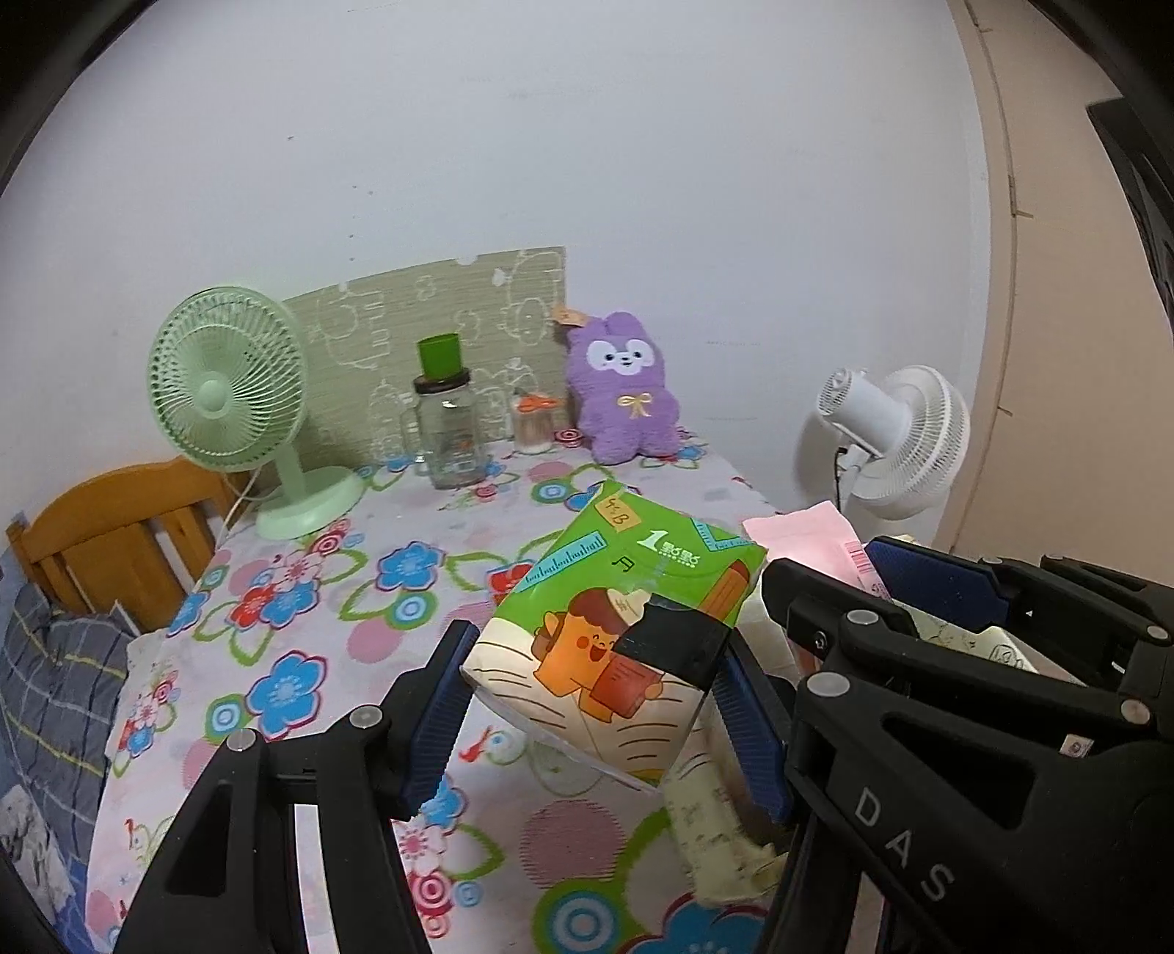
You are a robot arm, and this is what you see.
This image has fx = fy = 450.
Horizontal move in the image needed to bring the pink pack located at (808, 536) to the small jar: left.
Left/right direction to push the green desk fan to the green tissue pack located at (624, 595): right.
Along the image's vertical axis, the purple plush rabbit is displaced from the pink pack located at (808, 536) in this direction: up.
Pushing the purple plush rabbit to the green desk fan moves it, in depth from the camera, closer
